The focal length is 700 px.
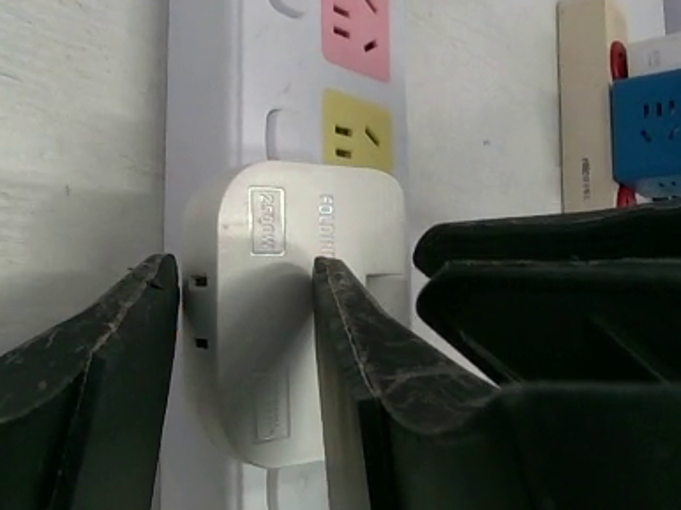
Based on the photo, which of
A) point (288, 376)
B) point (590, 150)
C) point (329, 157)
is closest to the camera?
point (288, 376)

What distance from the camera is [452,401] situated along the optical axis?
0.08m

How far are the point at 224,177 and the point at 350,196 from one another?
0.104ft

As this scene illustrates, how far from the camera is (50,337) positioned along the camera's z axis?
0.312 ft

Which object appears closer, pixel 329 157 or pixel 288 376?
pixel 288 376

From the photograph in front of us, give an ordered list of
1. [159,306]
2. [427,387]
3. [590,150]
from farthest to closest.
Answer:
[590,150] > [159,306] > [427,387]

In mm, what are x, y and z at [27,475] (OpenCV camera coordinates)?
(-28, 20, 62)

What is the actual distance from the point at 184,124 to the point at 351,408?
109 millimetres

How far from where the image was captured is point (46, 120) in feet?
0.50

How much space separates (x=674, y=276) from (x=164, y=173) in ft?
0.40

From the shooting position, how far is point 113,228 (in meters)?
0.17

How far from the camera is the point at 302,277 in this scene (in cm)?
15.4

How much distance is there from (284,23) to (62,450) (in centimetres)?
13.0

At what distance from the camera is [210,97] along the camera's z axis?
0.540 feet

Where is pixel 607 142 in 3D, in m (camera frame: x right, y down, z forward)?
(0.152, -0.065, 0.408)

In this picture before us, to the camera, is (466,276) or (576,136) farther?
(576,136)

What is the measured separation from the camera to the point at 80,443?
7.9 cm

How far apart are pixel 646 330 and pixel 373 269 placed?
0.06m

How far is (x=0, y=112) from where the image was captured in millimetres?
143

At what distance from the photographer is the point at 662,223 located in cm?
17.8

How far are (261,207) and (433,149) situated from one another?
0.545ft

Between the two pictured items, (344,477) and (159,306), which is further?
(159,306)

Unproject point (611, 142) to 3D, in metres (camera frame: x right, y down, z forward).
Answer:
(0.154, -0.065, 0.408)
